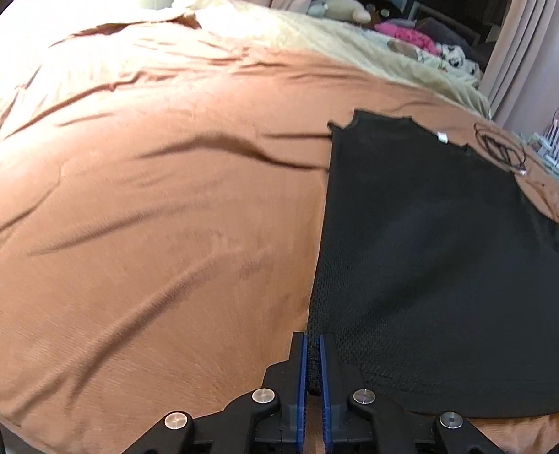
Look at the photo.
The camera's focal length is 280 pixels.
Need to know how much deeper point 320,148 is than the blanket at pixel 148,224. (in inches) About 6 inches.
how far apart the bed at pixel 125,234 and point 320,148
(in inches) About 10 inches.
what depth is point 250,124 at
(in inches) About 15 inches.
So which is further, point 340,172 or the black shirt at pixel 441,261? Point 340,172.
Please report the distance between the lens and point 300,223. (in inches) About 9 inches.
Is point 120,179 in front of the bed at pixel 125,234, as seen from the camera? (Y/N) N.
